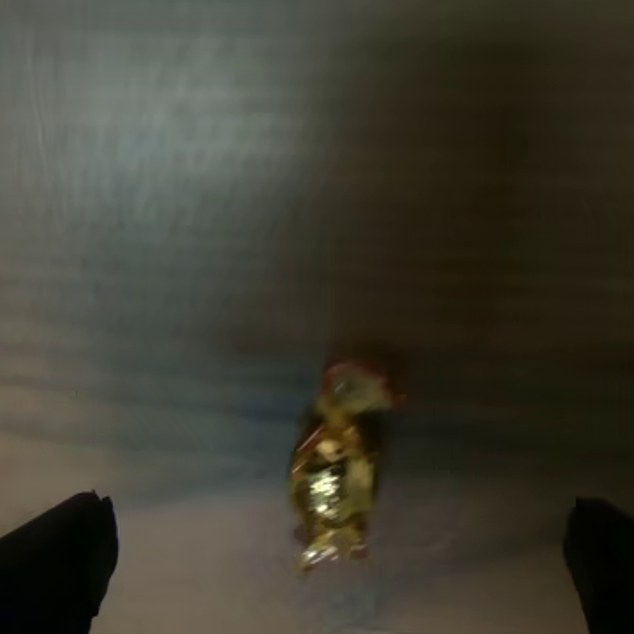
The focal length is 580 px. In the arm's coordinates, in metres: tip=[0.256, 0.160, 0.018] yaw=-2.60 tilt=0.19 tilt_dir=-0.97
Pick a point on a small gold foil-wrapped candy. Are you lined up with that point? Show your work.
Small gold foil-wrapped candy: pixel (337, 462)
Spot straight below the gripper: (352, 423)
Error right in the image ≈ -0.003 m
Error up in the image ≈ -0.007 m
Image right, in the arm's axes = (cos(yaw), sin(yaw)) = (cos(-2.60), sin(-2.60)) = (-0.857, -0.516)
Image up, in the arm's axes = (-sin(yaw), cos(yaw)) = (0.516, -0.857)
Move = error right × image right + error up × image up = -0.003 × (-0.857, -0.516) + (-0.007) × (0.516, -0.857) = (-0.001, 0.008) m
New position = tip + move = (0.256, 0.160) + (-0.001, 0.008) = (0.255, 0.168) m
Distance to move = √((-0.001)² + 0.008²) = 0.008 m
Lined up (within 0.02 m)? 0.008 < 0.02, so yes
